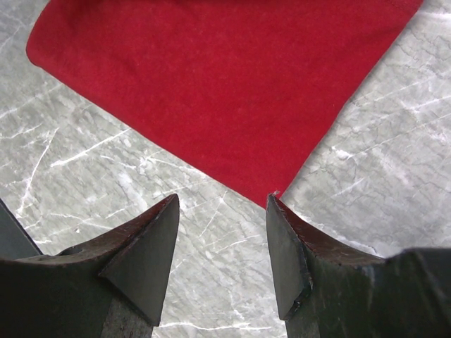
Input: Estimate how much forward motion is left before the fingertips draw even with the red cloth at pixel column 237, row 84. Use centimetres.
Output: 12.2 cm
Input: What side-to-side motion aligns the claw with the red cloth in centimetres?
Output: 0.9 cm to the right
